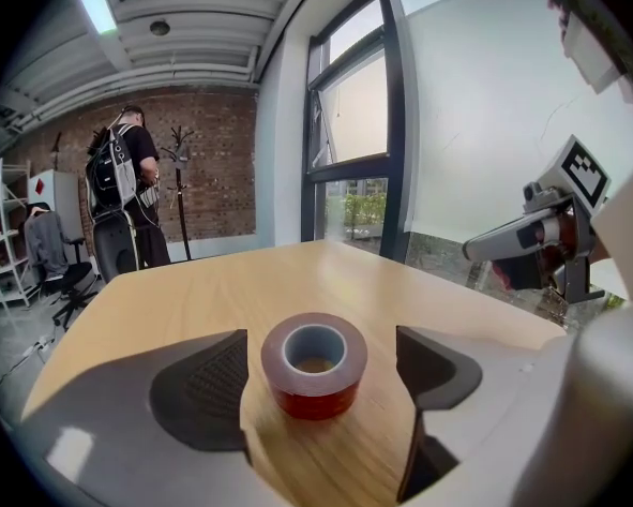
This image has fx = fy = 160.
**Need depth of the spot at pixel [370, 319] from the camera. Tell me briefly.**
It's 18.4 centimetres away.

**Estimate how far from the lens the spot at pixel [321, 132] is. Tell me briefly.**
I'd estimate 123.6 centimetres.

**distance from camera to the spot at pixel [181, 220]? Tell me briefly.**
159.5 centimetres, roughly.

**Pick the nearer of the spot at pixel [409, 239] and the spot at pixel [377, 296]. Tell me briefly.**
The spot at pixel [377, 296] is closest.

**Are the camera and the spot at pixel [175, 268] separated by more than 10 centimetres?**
yes

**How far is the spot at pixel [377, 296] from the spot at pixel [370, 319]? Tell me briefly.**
That's roughly 5.6 centimetres.

